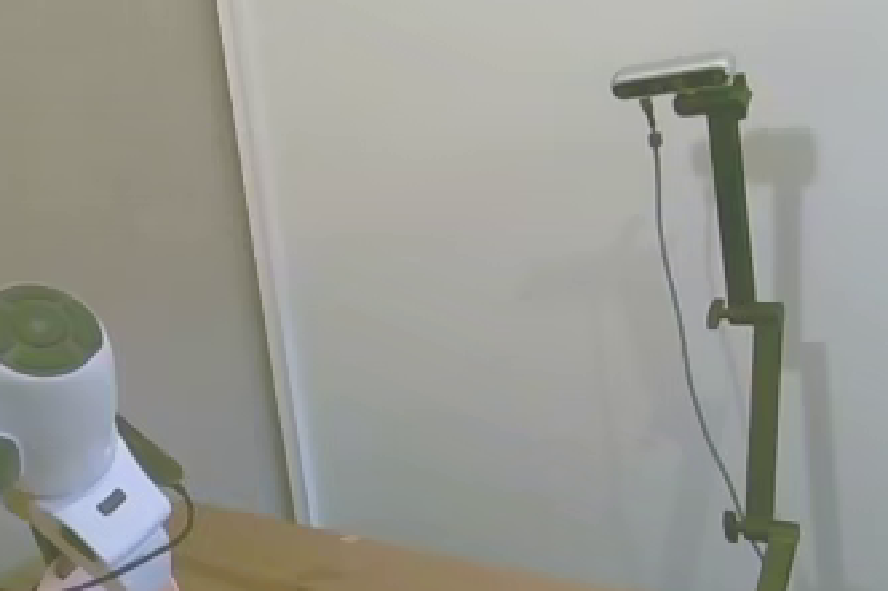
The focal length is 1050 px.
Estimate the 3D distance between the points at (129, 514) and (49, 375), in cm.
15.4
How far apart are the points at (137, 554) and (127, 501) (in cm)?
4.1
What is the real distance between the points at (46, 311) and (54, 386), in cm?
4.7
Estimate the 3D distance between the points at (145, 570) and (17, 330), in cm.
21.7
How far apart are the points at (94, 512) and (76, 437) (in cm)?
8.6
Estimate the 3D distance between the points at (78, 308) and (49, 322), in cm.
2.2
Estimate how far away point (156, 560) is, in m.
0.745
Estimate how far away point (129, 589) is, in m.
0.733
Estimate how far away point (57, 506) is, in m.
0.701
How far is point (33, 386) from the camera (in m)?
0.598
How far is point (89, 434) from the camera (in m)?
0.650
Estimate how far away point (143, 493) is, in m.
0.728
